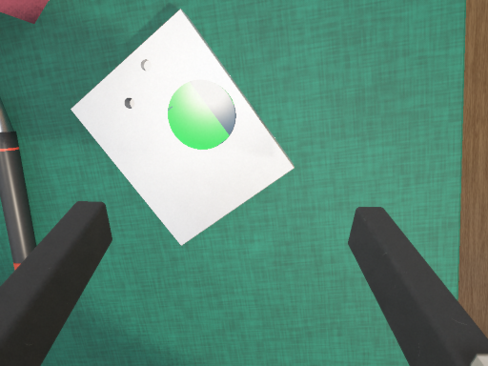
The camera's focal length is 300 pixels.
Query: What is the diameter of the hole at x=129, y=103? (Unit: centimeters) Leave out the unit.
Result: 0.7
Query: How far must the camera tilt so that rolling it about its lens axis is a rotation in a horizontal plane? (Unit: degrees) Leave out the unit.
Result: 15
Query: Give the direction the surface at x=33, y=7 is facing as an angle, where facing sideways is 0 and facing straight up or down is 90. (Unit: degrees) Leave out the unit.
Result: 0
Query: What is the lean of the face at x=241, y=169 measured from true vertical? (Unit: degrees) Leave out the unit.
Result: 90
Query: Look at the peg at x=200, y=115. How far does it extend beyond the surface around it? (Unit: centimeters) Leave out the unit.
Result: 0.6
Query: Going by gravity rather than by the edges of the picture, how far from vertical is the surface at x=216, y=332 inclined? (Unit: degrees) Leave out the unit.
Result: 90
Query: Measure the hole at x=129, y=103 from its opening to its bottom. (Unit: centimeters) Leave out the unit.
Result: 0.8
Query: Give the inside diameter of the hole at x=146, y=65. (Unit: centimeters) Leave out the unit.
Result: 0.7
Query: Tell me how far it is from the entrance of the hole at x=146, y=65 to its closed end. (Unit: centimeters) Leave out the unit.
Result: 0.5
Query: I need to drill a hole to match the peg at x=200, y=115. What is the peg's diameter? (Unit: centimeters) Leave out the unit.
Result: 4.0
